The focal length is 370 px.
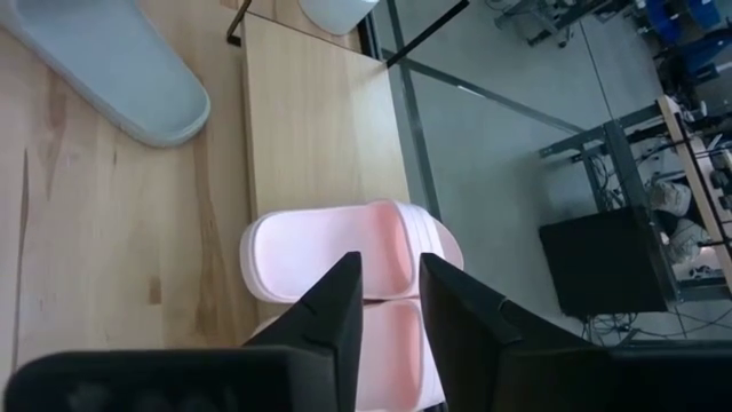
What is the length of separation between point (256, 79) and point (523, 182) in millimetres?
2560

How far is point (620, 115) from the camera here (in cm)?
421.4

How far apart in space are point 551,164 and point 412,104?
1.539 metres

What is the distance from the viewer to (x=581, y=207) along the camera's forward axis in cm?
307.3

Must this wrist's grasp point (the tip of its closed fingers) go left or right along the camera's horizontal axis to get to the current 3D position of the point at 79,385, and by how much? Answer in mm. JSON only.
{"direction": "left", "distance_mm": 37}

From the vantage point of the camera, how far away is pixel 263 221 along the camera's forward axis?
11.52 inches

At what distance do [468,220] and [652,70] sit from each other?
5.188 meters

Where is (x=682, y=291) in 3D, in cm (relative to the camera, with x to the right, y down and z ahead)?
(201.9, 55.9, 234.2)

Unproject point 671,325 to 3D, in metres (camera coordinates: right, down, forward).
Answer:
(2.346, 0.932, 2.812)

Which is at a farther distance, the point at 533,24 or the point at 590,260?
the point at 533,24

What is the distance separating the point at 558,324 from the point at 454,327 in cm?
271.5

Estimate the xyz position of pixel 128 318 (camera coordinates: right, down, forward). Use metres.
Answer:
(-0.182, 0.089, 0.285)

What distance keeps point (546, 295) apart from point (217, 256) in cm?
248.4

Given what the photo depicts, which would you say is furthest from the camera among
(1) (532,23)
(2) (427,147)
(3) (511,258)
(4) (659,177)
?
(1) (532,23)

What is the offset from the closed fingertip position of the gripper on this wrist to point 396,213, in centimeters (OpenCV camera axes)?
(2.0, -0.9, 24.5)

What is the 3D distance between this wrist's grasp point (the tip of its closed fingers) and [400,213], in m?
0.241

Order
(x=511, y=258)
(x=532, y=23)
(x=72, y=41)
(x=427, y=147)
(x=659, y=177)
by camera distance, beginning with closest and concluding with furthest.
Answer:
(x=72, y=41) → (x=427, y=147) → (x=511, y=258) → (x=659, y=177) → (x=532, y=23)

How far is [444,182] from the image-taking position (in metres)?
2.052

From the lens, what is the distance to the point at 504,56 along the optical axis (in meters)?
3.011

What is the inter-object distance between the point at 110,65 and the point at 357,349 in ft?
1.116

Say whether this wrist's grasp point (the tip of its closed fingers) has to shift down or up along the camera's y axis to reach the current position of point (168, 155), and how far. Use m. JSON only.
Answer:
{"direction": "up", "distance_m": 0.062}

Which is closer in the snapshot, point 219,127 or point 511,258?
point 219,127

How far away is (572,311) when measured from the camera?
2395 millimetres

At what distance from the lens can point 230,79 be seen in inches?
15.72

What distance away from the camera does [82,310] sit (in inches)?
10.61

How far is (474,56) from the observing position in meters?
2.690
